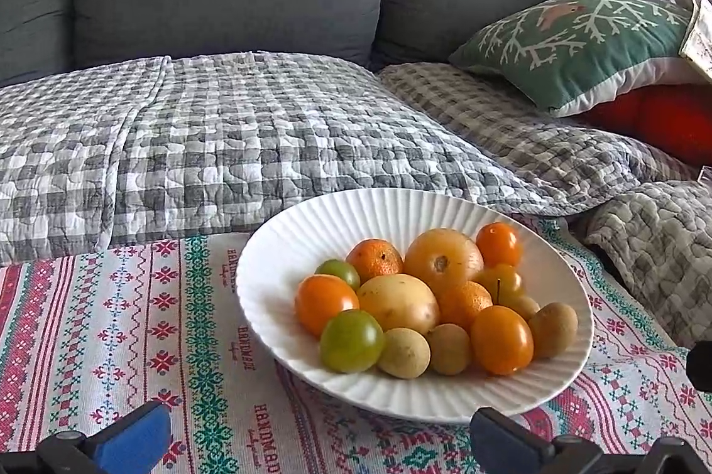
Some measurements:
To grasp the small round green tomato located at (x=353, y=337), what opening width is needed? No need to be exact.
The small round green tomato located at (x=353, y=337): about 30 millimetres.
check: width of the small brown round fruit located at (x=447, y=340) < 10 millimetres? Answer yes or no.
no
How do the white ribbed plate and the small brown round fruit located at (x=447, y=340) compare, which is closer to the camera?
Going with the small brown round fruit.
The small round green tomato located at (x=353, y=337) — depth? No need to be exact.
The small round green tomato located at (x=353, y=337) sits about 214 millimetres away.
